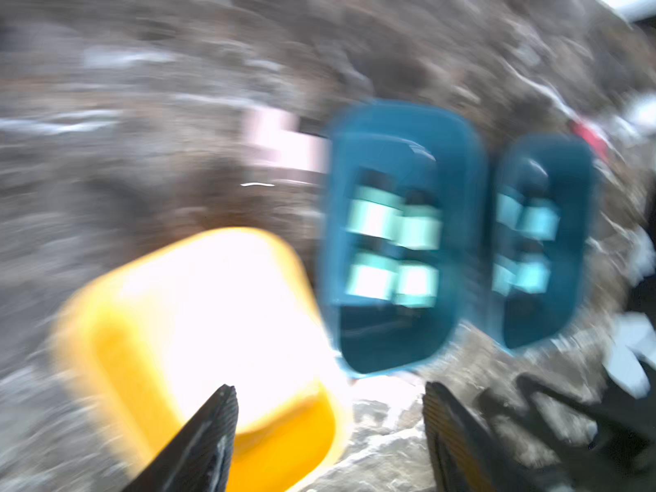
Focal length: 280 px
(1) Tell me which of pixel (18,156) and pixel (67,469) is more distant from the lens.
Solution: As for pixel (18,156) and pixel (67,469), the farther away is pixel (67,469).
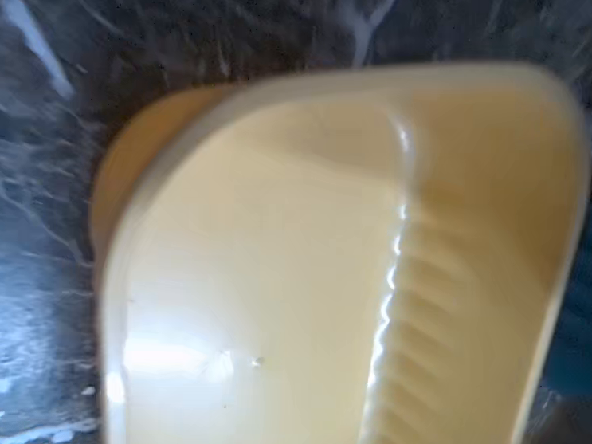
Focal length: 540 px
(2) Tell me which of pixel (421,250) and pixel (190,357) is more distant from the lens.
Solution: As for pixel (421,250) and pixel (190,357), the farther away is pixel (421,250).
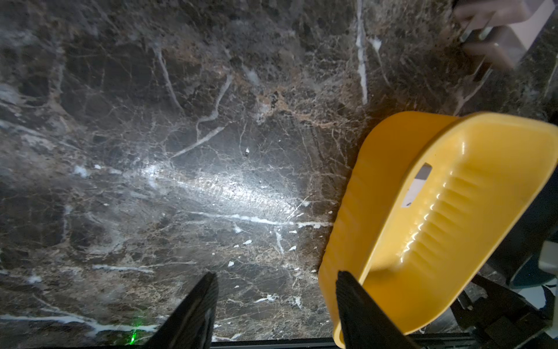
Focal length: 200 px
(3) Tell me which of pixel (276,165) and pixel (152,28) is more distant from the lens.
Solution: As for pixel (276,165) and pixel (152,28), the farther away is pixel (276,165).
